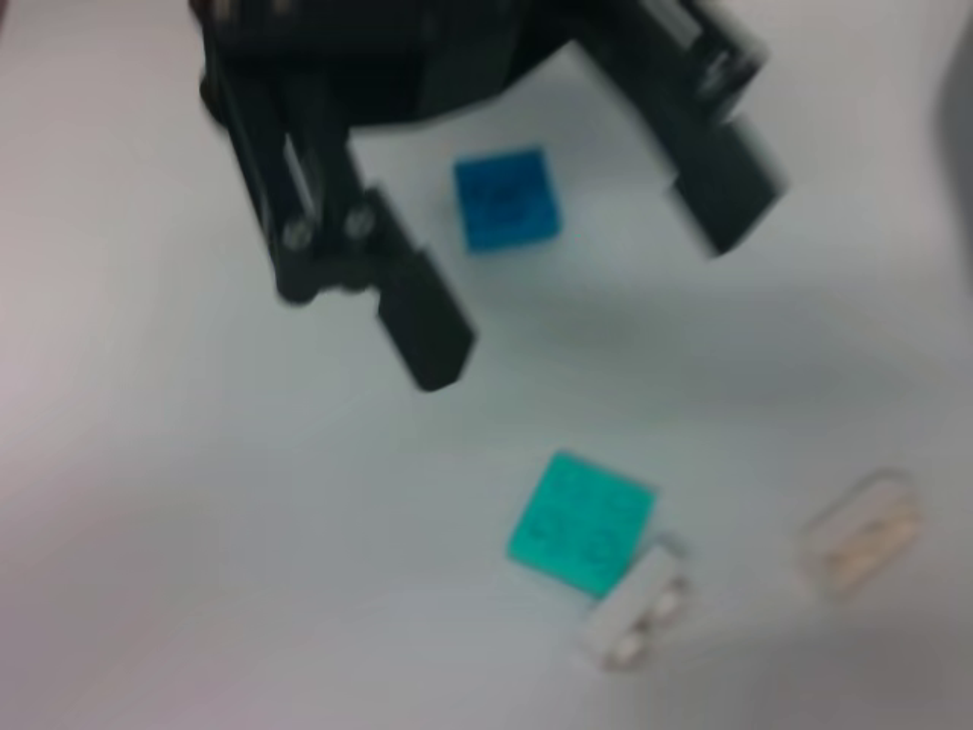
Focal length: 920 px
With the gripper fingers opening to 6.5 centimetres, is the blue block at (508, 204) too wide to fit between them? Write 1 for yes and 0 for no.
0

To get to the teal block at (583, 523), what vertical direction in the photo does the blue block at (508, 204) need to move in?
down

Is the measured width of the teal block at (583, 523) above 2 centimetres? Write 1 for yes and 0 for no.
1

